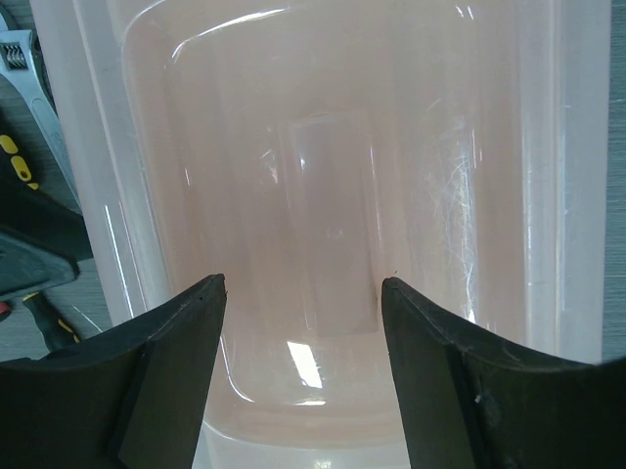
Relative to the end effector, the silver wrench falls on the left.
